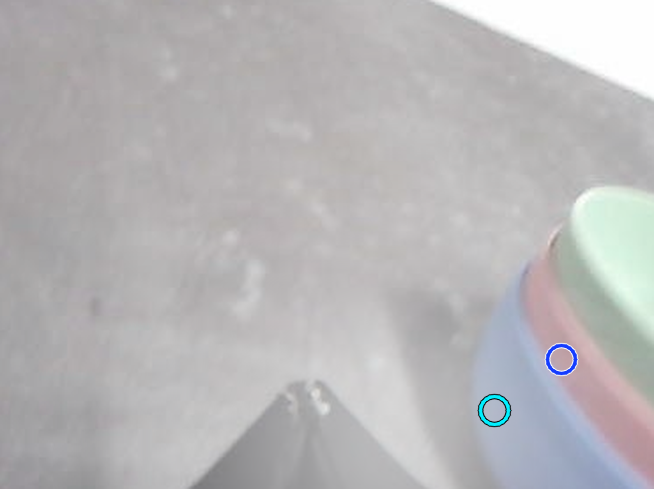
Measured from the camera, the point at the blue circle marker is 11 in away.
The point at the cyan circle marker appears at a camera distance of 12 in.
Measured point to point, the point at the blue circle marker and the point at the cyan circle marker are 2 in apart.
